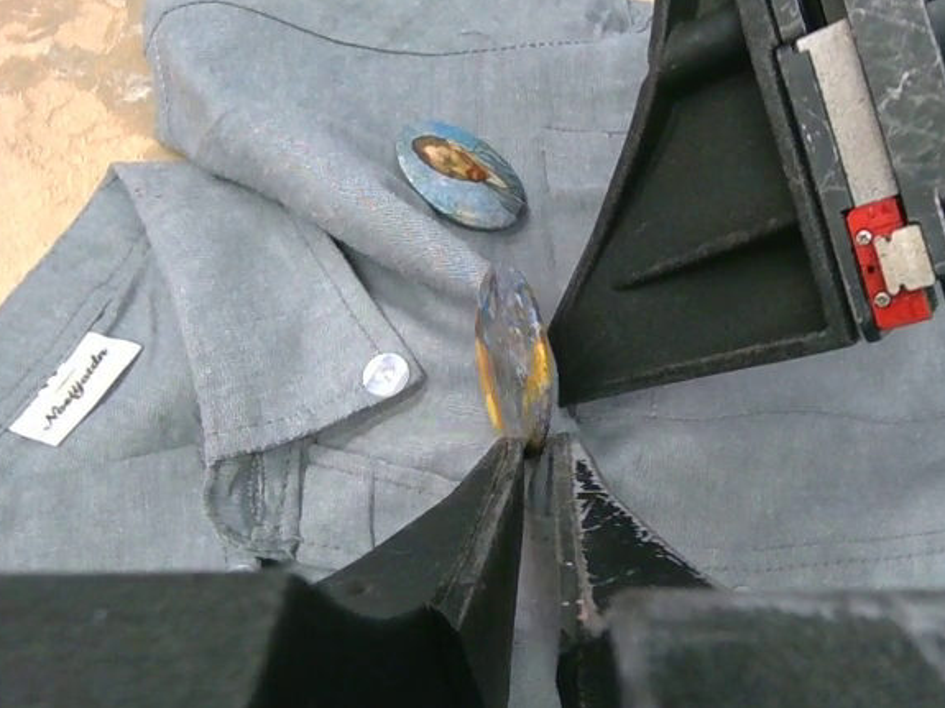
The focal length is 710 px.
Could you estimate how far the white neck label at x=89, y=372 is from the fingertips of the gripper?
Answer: Approximately 14.1 cm
